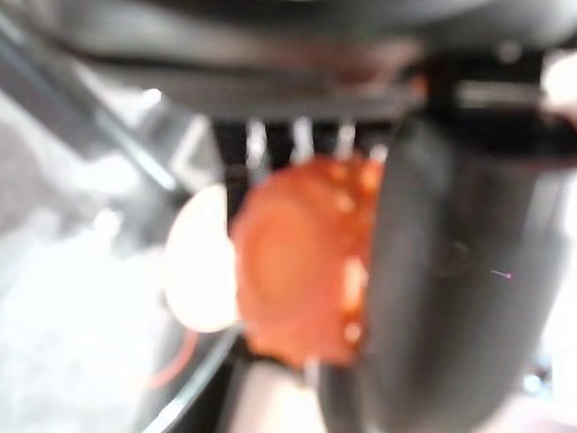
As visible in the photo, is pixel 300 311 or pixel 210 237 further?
pixel 210 237

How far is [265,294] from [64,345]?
0.27 m

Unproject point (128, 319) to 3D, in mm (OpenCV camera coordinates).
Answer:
(-163, 106, 332)

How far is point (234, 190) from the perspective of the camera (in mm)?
134

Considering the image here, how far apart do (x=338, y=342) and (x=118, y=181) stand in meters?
0.29

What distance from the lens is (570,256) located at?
0.05 meters

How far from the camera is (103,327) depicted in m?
0.31

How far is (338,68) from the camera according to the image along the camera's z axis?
0.05 metres

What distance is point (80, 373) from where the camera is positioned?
30.1 centimetres

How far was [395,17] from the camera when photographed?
0.142ft

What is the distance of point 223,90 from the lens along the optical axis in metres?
0.06

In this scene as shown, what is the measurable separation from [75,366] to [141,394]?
8.6 cm

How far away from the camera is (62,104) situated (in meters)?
0.27

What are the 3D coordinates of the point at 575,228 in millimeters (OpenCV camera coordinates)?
(44, 2, 45)

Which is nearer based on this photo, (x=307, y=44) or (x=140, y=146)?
(x=307, y=44)

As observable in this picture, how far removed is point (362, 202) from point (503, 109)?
0.06 metres

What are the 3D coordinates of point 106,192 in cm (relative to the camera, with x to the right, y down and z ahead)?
(-17.1, -2.3, 30.6)

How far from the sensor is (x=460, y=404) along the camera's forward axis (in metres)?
0.06

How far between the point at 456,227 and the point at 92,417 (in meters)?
0.39

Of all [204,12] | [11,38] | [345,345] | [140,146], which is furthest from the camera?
[140,146]

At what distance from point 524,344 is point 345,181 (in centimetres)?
7.1

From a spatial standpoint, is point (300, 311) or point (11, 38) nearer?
point (300, 311)

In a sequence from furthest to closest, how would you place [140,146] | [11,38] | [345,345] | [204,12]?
[140,146] → [11,38] → [345,345] → [204,12]
